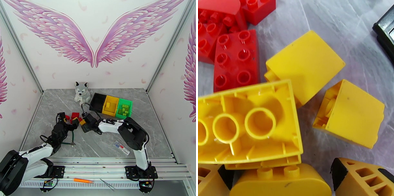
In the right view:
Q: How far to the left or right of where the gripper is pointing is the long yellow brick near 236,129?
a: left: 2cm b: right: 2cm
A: a
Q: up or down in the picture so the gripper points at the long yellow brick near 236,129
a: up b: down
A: a
